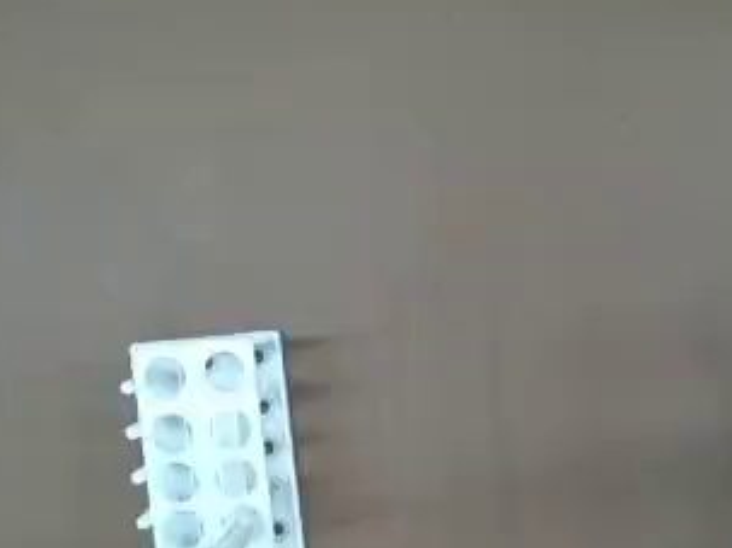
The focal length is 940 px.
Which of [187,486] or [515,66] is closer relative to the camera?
[187,486]

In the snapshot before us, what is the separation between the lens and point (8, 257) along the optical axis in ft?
2.101

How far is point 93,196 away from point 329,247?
16.0 cm

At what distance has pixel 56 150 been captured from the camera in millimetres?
638

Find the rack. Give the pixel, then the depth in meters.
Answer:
(218, 525), 0.530 meters

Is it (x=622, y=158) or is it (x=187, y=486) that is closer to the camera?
(x=187, y=486)

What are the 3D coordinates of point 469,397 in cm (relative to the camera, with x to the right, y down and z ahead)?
(6.9, 8.2, 61.5)

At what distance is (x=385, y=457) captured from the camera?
2.030ft

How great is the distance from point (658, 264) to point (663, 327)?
0.041 m

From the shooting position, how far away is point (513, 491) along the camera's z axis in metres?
0.612

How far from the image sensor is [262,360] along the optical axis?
1.985 ft

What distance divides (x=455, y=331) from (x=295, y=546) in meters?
0.178

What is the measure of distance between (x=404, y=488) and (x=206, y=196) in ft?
0.764

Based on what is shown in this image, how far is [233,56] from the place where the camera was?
62.9 centimetres

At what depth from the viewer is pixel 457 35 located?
618 mm

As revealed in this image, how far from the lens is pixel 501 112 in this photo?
615mm

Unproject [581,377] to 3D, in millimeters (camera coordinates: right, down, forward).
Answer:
(142, 69, 609)
